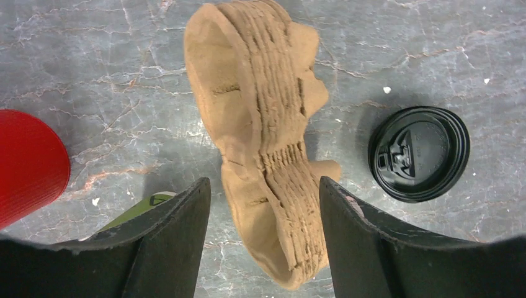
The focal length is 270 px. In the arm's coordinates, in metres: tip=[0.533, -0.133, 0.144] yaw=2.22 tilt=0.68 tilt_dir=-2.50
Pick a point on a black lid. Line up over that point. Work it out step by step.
Black lid: at (419, 142)
Going straight down, the gripper lands at: (263, 167)
Error right in the image ≈ 0.150 m
Error up in the image ≈ 0.004 m
Image right, in the arm's axes = (cos(yaw), sin(yaw)) = (cos(2.22), sin(2.22)) = (-0.605, 0.797)
Image up, in the arm's axes = (-sin(yaw), cos(yaw)) = (-0.797, -0.605)
Move = error right × image right + error up × image up = 0.150 × (-0.605, 0.797) + 0.004 × (-0.797, -0.605) = (-0.094, 0.117) m
New position = tip + move = (0.533, -0.133) + (-0.094, 0.117) = (0.439, -0.016) m
Length of the move = √((-0.094)² + 0.117²) = 0.150 m
Lined up before the move (within 0.02 m)? 0.150 ≥ 0.02, so no
